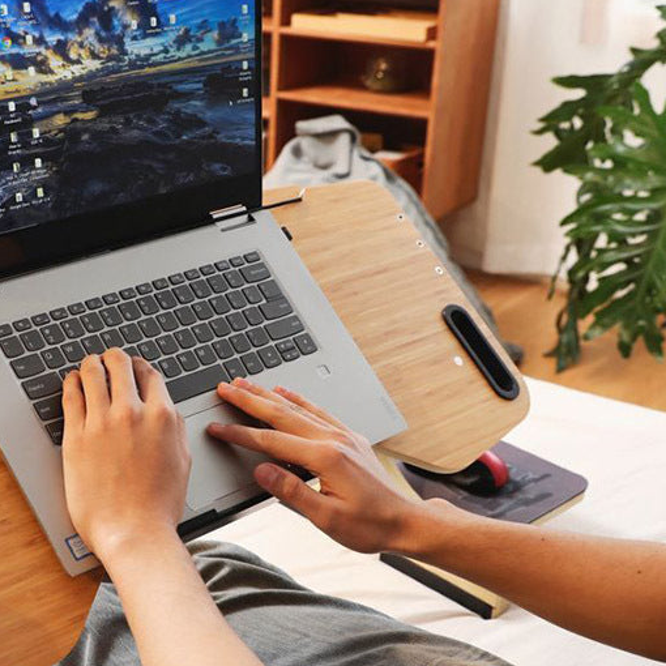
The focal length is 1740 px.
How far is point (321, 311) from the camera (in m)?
1.505
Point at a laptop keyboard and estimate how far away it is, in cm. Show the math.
Location: (161, 332)
Endpoints: (7, 358), (294, 311)
Size in the image = sqrt((294 - 7)**2 + (358 - 311)**2) = 291 px
True size ~ 23.8 cm
Distance = focal length * true size / size in the image = 1740 * 23.8 / 291 = 142.3 cm
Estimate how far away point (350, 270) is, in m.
1.571
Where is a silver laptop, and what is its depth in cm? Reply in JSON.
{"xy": [105, 200], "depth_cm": 145.2}
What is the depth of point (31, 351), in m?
1.375
